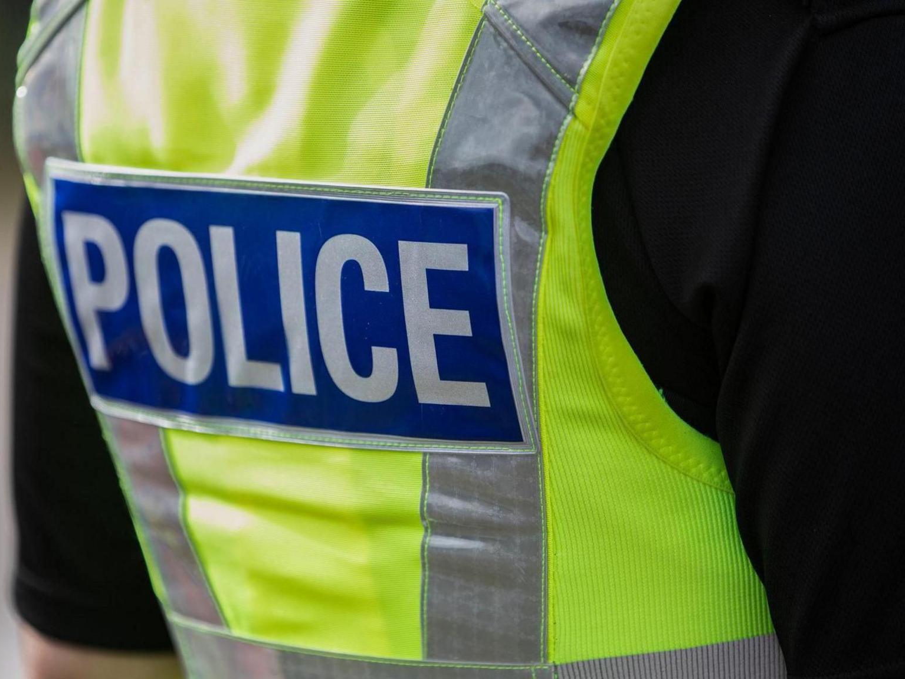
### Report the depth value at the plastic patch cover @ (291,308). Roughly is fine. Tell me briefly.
1151 mm, roughly.

